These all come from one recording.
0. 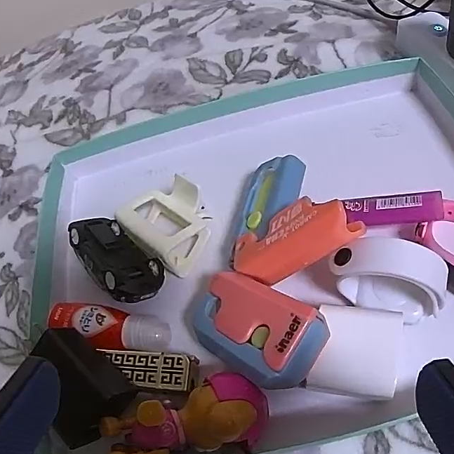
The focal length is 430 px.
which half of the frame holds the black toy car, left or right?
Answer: left
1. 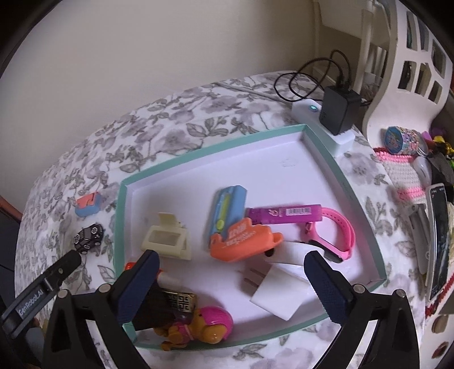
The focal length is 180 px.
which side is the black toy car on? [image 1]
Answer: left
